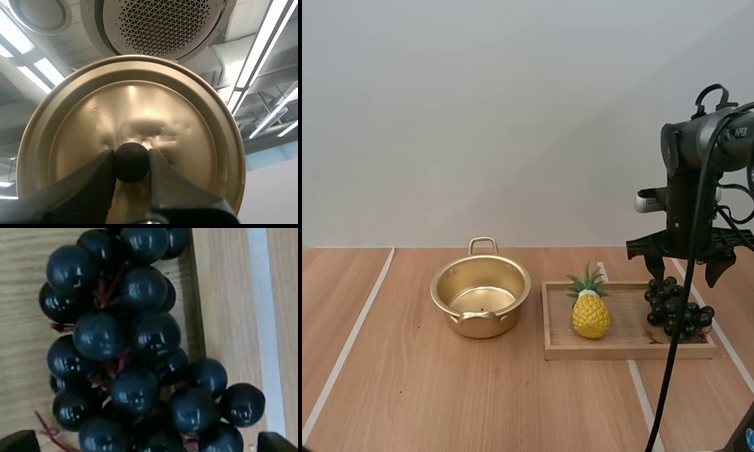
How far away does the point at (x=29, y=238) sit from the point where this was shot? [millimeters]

201

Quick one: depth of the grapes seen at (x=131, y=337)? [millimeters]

157

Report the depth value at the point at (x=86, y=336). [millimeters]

157

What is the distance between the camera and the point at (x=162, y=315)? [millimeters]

156

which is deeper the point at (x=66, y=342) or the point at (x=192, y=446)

point at (x=192, y=446)

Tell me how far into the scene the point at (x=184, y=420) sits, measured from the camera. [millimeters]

163

